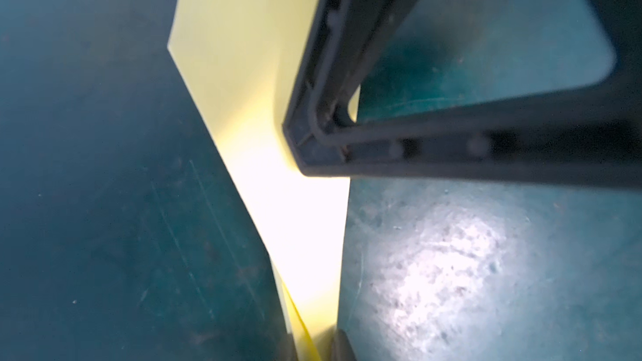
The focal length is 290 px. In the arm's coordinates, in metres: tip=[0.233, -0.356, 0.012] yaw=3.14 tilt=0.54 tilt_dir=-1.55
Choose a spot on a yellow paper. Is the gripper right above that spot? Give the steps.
Yellow paper: at (262, 69)
Going straight down, the gripper lands at: (313, 327)
Offset right in the picture ≈ -0.017 m
Offset up in the picture ≈ 0.079 m
Picture right, in the arm's axes = (cos(yaw), sin(yaw)) = (cos(3.14), sin(3.14)) = (-1.000, 0.002)
Picture up, in the arm's axes = (-sin(yaw), cos(yaw)) = (-0.002, -1.000)
Move = offset right · picture right + offset up · picture up = -0.017 · (-1.000, 0.002) + 0.079 · (-0.002, -1.000) = (0.017, -0.079) m
Target = tip + move = (0.233, -0.356) + (0.017, -0.079) = (0.250, -0.435) m
Length of the move = √(0.017² + (-0.079)²) = 0.081 m
Lined up (within 0.02 m)? 0.081 ≥ 0.02, so no
